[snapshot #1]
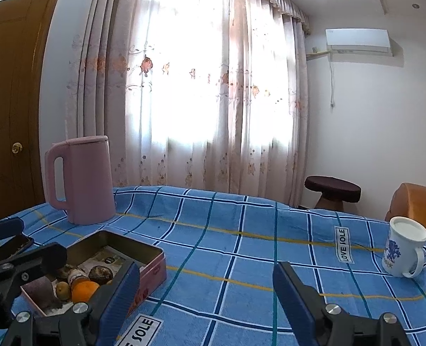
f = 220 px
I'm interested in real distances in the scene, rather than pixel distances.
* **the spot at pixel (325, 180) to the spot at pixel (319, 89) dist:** 1.13 metres
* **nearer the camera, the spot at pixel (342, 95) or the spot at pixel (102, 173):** the spot at pixel (102, 173)
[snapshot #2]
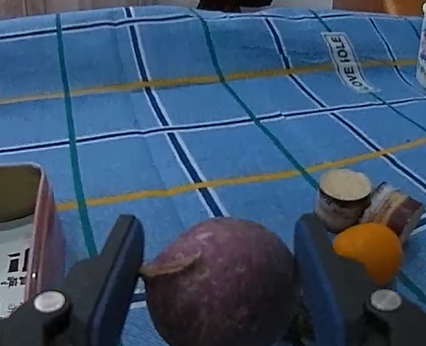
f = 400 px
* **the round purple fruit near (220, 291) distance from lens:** 0.11 metres
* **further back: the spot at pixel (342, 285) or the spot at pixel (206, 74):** the spot at pixel (206, 74)
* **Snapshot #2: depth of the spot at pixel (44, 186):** 0.19 metres
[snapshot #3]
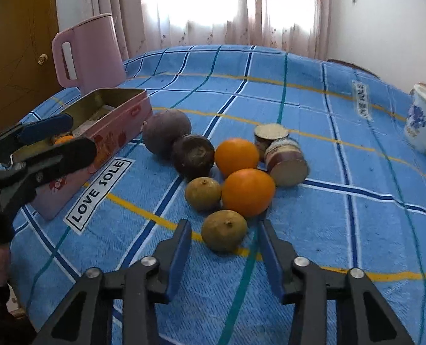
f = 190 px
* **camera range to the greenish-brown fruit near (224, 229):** 0.11 metres
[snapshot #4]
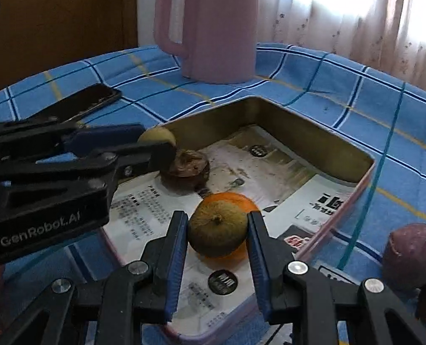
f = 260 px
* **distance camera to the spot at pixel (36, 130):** 0.13 metres
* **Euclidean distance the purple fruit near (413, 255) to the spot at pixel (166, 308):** 0.15 metres
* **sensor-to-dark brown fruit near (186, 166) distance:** 0.21 metres
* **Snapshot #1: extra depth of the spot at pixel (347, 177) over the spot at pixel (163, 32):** 1.03 metres
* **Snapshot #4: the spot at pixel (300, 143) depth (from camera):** 0.25 metres
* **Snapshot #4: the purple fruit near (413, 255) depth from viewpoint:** 0.12 metres
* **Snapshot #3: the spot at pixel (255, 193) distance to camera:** 0.12 metres
